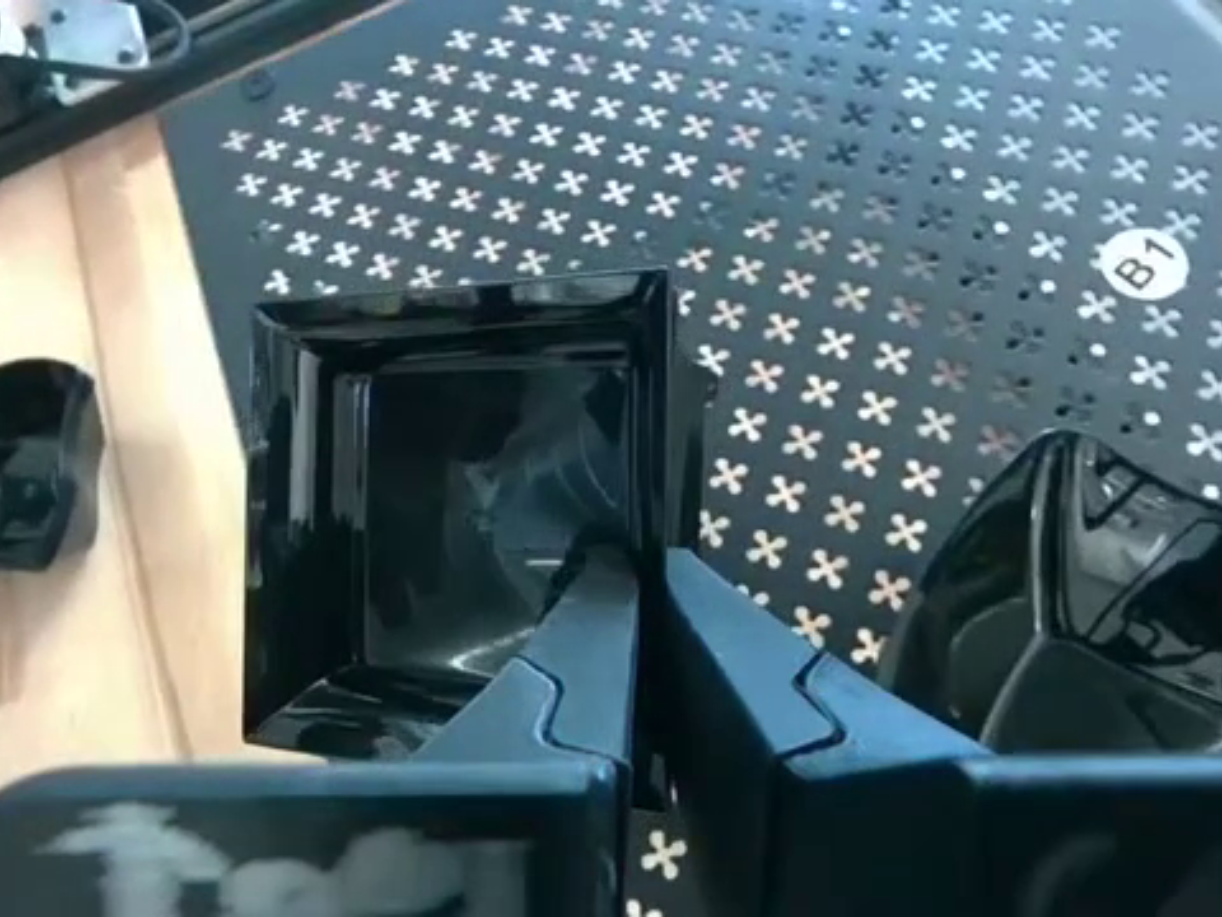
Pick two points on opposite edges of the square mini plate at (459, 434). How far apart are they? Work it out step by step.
True size ≈ 6.4 cm
Opposite edges: (250, 514), (683, 514)
Size in the image = 683 - 250 = 433 px
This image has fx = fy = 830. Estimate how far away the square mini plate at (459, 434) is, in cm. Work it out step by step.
Distance from the camera = focal length · true size / size in the image = 830 · 6.4 / 433 = 12.3 cm
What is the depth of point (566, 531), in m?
0.131
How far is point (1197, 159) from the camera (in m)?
0.166
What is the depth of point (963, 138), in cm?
17.8
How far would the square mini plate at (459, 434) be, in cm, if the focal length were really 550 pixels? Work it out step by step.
Distance from the camera = focal length · true size / size in the image = 550 · 6.4 / 433 = 8.1 cm
